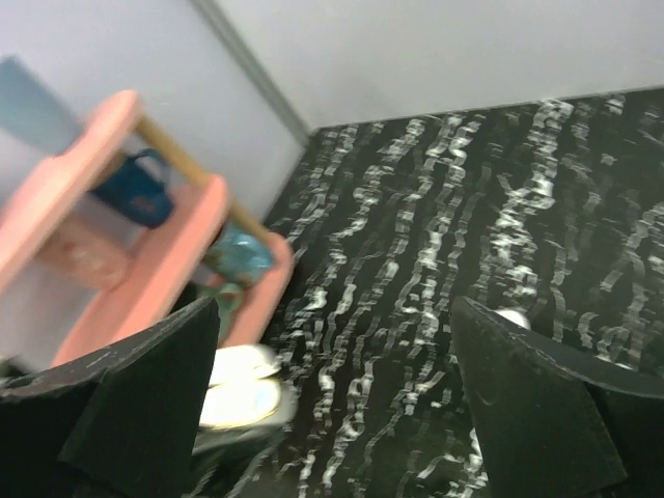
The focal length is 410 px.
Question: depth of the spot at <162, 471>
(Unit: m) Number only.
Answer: 0.103

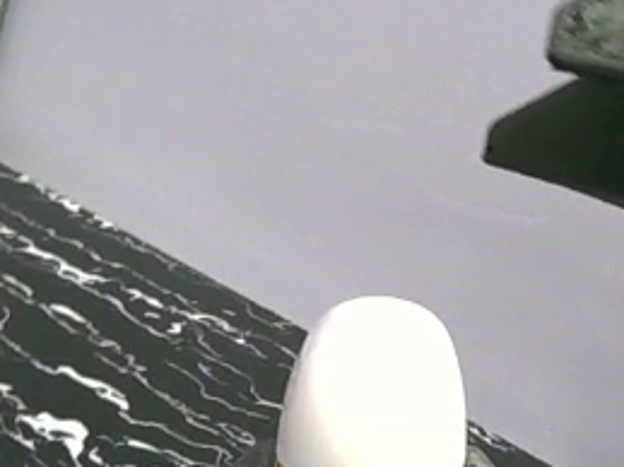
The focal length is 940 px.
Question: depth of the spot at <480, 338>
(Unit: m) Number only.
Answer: 0.789

